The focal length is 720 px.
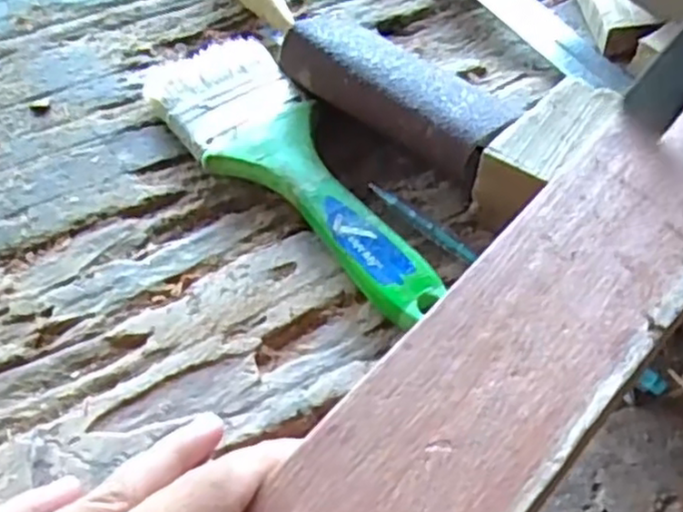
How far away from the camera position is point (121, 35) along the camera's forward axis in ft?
1.262

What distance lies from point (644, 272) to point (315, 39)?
17.2 centimetres

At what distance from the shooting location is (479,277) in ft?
0.708

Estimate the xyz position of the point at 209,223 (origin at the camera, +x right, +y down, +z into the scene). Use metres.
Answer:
(-0.058, -0.014, 0.318)

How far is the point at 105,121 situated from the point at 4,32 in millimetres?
92

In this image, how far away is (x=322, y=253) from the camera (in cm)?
29.8

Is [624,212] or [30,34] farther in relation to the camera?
[30,34]

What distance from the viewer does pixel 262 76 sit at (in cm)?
34.8

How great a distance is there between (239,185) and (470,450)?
18.1 centimetres

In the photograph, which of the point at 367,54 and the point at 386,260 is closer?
the point at 386,260

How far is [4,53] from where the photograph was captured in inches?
14.79

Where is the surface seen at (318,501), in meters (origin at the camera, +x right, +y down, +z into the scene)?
(-0.006, 0.061, 0.181)

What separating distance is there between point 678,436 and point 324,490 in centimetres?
13.8

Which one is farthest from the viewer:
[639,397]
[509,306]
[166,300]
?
[166,300]

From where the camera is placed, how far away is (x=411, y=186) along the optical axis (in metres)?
0.322

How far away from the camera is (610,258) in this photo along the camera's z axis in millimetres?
217

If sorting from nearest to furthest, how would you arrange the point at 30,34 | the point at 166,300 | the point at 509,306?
the point at 509,306
the point at 166,300
the point at 30,34

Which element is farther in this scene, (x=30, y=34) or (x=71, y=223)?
(x=30, y=34)

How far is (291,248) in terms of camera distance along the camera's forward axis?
301mm

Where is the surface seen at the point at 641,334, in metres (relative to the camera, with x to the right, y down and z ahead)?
(0.084, 0.022, 0.202)

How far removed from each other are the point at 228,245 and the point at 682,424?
0.186m

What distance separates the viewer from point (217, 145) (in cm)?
31.9

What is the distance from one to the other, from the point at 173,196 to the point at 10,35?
147mm
